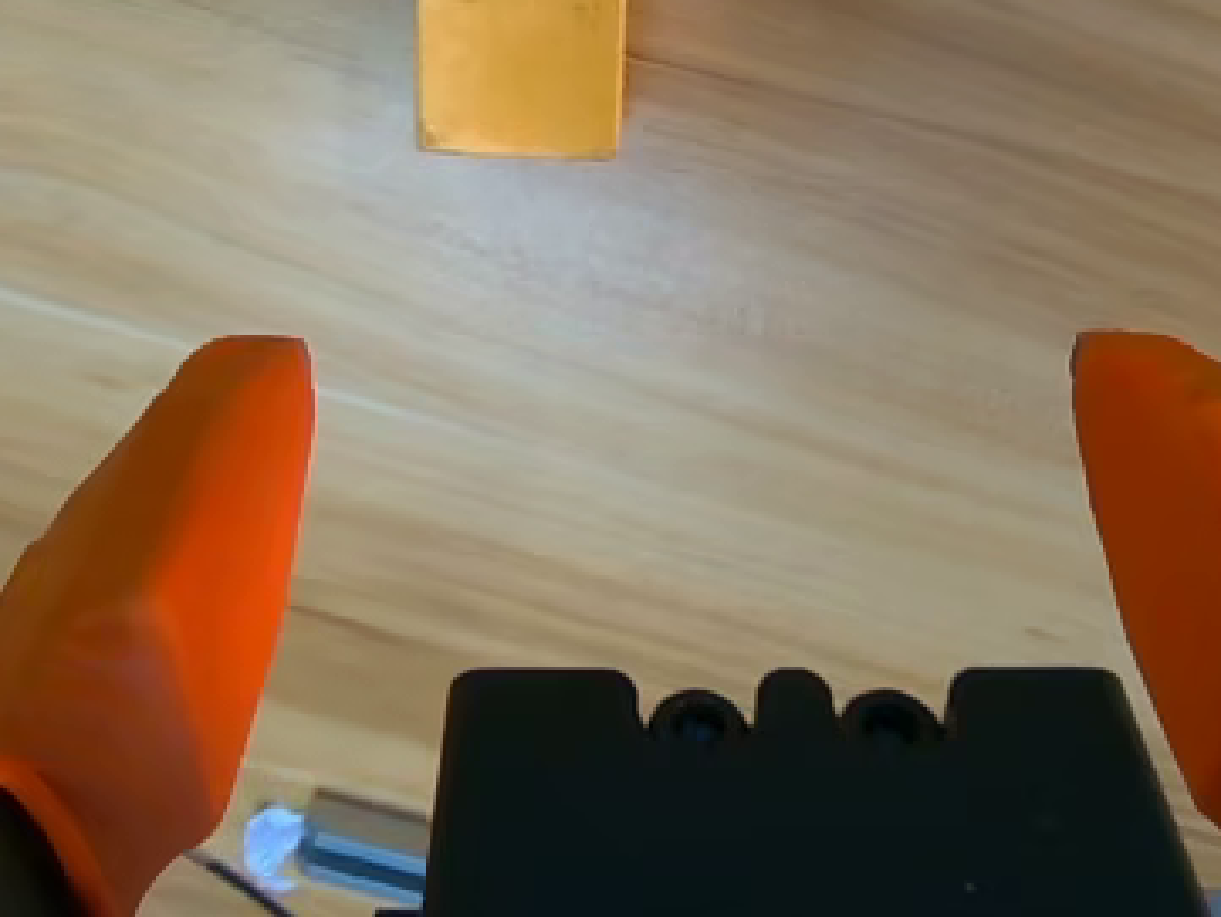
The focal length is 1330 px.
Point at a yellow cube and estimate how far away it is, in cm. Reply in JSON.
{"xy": [519, 8], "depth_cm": 24.6}
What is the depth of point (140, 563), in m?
0.102
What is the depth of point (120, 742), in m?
0.096
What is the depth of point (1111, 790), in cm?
7.4
